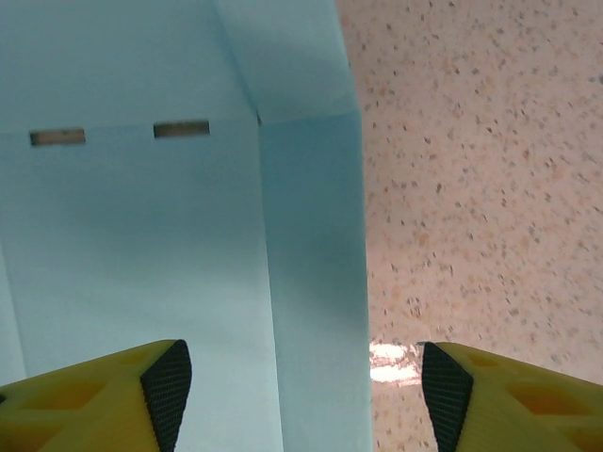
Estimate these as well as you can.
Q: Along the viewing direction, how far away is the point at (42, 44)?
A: 0.127 m.
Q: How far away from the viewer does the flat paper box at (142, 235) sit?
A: 0.136 m.
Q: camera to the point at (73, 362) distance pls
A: 0.143 m.
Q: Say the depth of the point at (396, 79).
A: 0.155 m.
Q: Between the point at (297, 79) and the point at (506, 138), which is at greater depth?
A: The point at (506, 138).
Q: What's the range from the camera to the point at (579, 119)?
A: 0.174 m.
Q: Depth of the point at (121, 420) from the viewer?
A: 0.062 m.
